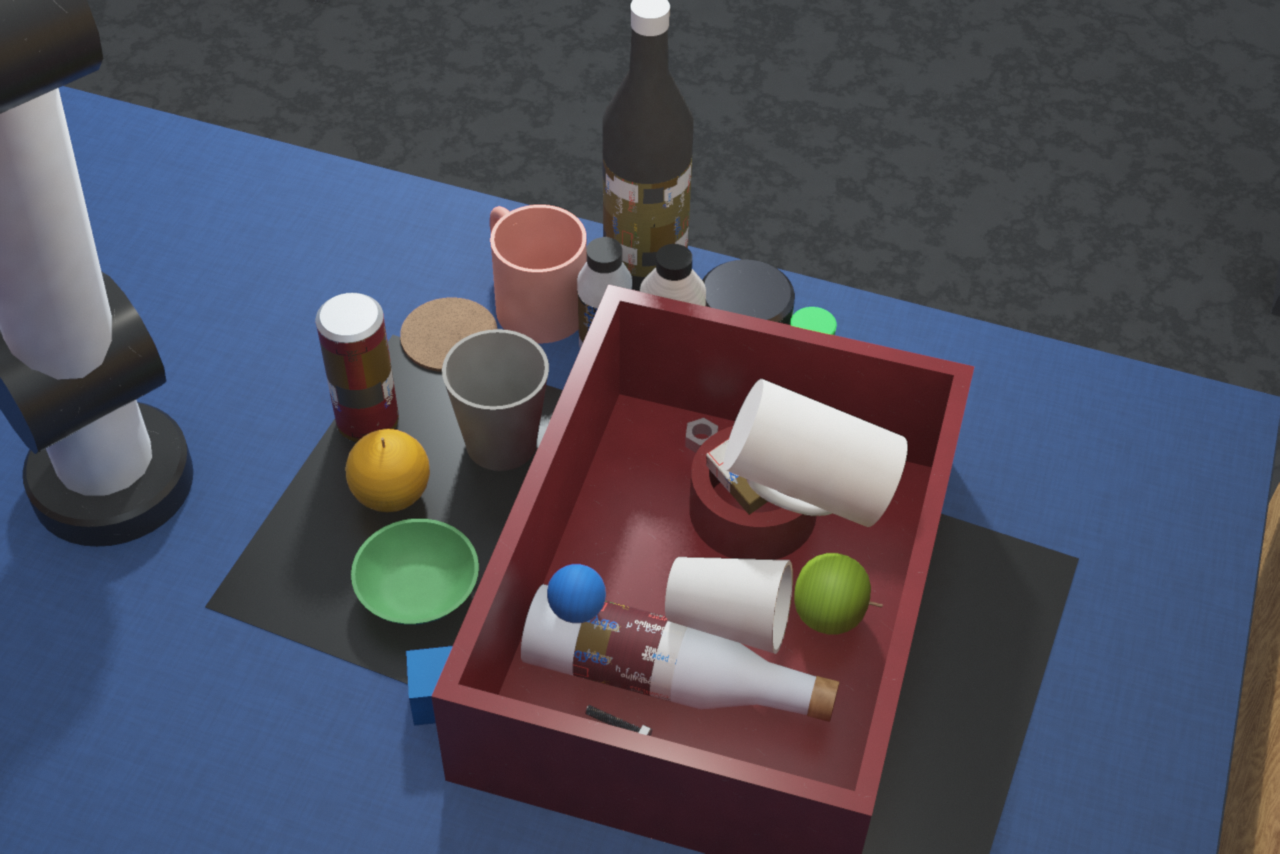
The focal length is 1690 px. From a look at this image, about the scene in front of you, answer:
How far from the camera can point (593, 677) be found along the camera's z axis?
1.246 m

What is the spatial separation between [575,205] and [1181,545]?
1624 millimetres

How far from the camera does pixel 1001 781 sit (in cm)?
122.8

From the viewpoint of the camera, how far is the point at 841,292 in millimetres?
1539

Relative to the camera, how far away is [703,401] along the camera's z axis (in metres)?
1.430

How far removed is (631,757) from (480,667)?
139 mm

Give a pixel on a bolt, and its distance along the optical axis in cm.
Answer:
(616, 721), 124.3 cm

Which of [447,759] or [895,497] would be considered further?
[895,497]

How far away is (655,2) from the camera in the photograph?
1.318 m

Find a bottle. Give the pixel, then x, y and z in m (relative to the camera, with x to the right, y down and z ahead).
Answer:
[647,149], at (0.006, -0.226, 1.380)

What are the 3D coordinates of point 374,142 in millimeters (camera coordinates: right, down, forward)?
(-458, -491, 2916)

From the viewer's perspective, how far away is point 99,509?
133.1cm

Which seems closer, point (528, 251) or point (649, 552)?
point (649, 552)

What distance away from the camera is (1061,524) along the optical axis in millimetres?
1376

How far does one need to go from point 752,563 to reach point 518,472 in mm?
268

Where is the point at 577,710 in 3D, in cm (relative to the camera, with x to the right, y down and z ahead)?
(-4.7, 21.1, 125.9)

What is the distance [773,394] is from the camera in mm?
1219

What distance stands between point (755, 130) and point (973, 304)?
1.733ft

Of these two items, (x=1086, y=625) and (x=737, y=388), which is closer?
(x=1086, y=625)
